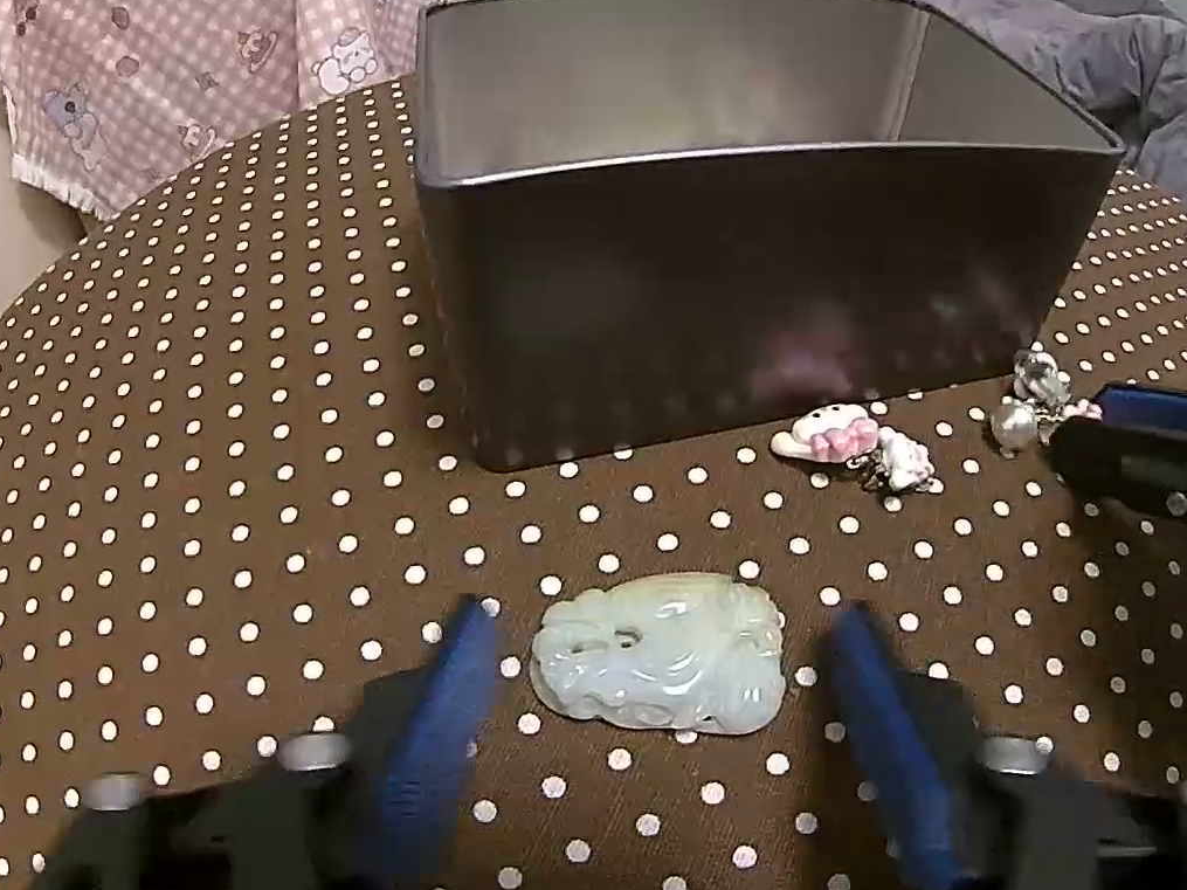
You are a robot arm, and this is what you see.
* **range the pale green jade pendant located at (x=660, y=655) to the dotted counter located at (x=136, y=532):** 0.118 m.
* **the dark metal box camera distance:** 0.130 m.
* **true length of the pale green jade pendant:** 0.043 m.
